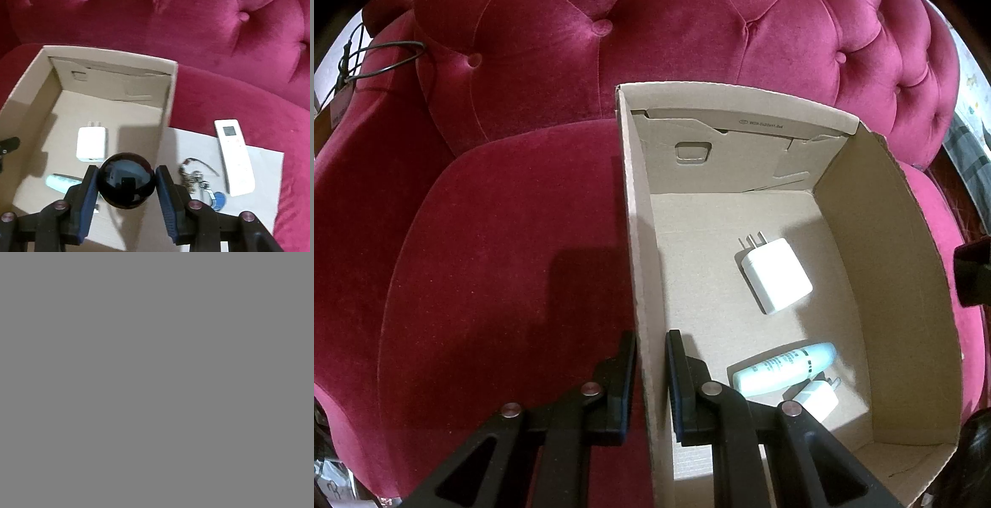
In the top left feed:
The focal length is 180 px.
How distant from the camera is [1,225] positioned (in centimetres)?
4.8

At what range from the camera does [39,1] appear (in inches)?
12.92

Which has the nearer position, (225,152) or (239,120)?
(225,152)

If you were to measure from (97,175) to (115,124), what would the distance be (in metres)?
0.206

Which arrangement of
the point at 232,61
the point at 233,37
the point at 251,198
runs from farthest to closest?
the point at 232,61 > the point at 233,37 > the point at 251,198

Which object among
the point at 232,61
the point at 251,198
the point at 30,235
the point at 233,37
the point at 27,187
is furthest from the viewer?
the point at 232,61

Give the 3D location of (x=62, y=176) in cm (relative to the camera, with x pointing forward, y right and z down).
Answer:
(23.9, -13.6, 7.8)

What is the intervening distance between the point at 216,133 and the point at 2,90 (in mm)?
490

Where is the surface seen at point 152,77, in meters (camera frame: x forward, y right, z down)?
(0.263, -0.002, -0.071)

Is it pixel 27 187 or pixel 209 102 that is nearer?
pixel 27 187

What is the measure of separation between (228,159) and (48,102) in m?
0.328

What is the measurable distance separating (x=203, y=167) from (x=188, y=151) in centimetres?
3.9

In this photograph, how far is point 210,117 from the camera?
335mm

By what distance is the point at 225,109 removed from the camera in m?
0.348

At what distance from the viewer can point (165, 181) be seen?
100 millimetres

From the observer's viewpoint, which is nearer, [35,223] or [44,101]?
[35,223]

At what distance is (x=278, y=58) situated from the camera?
336mm

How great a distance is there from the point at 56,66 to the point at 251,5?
1.326 feet

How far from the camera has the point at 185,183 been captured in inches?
10.74

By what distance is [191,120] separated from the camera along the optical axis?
0.329m

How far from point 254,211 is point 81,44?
0.548 m

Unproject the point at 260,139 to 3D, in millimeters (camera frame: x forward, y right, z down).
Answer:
(322, 216, 27)

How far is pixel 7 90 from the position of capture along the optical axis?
1.062 ft
